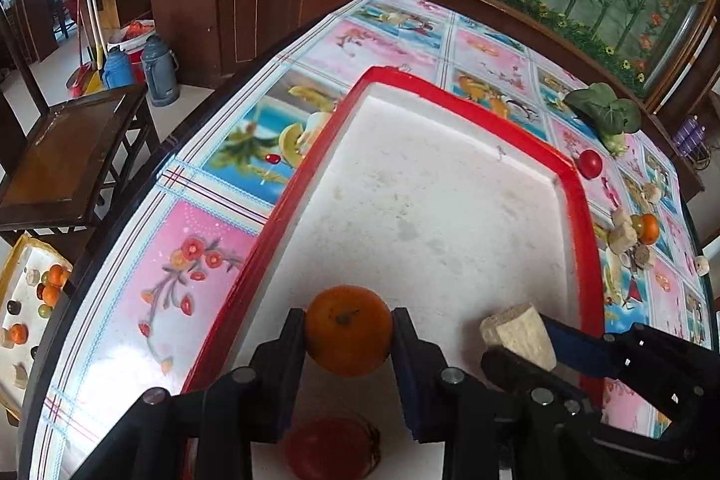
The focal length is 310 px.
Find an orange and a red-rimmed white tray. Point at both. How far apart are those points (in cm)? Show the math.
Orange: pixel (349, 322), depth ≈ 9.7 cm
Red-rimmed white tray: pixel (421, 199), depth ≈ 18.6 cm
Offset in the image plane ≈ 6.9 cm
Depth offset = 18.6 - 9.7 = 8.9 cm
Straight-line distance = sqrt(offset in the image plane^2 + depth offset^2) = sqrt(6.9^2 + 8.9^2) = 11.3 cm
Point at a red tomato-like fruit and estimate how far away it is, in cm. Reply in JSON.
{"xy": [332, 451], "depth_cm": 9.0}
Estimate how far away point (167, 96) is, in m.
1.153
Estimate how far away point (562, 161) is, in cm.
20.8
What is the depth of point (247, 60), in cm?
121.4
